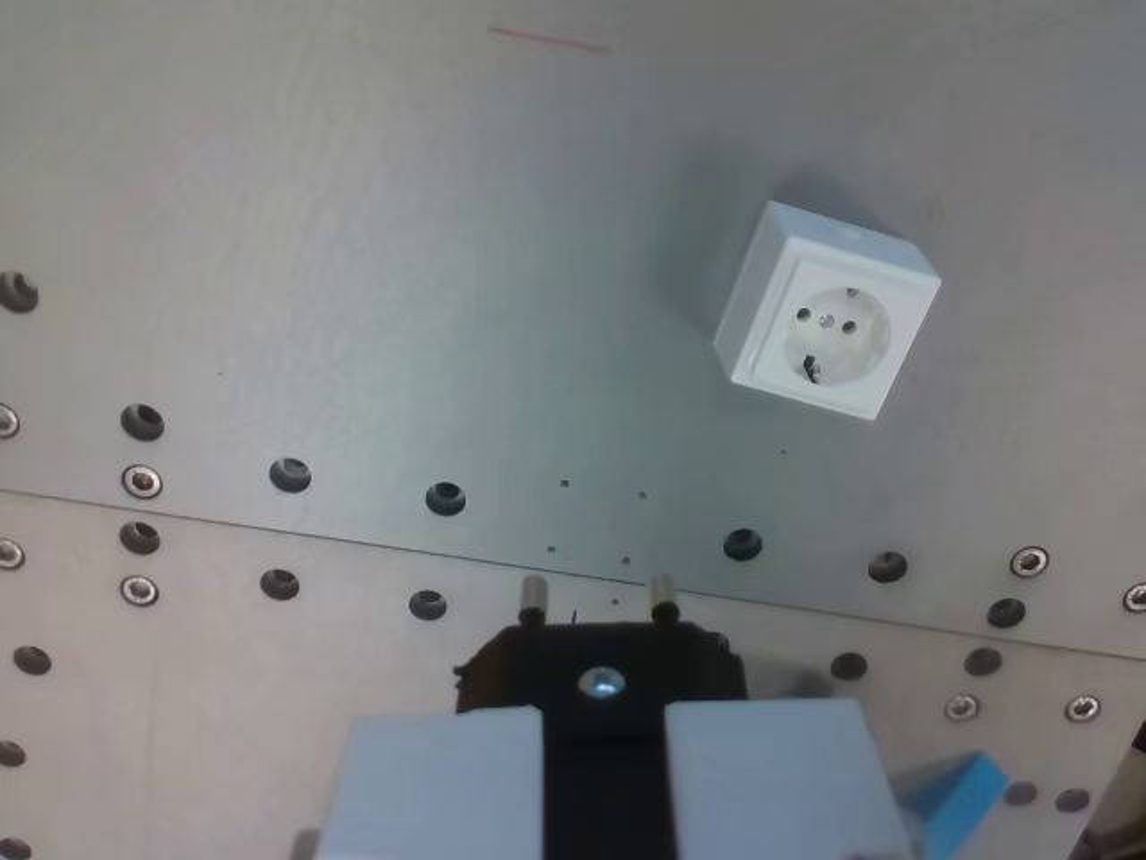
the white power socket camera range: 42cm
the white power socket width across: 7cm
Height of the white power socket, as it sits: 5cm
